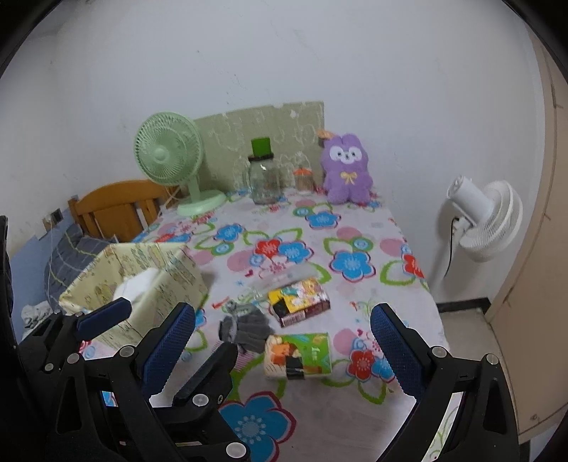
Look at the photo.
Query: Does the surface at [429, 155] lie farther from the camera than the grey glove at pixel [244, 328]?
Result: yes
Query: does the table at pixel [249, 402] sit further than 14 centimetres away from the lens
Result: yes
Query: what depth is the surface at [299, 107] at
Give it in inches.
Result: 22.6 inches
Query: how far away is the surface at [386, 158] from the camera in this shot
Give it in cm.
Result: 61.2 centimetres
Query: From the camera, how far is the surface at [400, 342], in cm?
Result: 7.8 centimetres
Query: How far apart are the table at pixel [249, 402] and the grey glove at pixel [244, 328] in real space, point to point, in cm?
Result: 8.8 centimetres
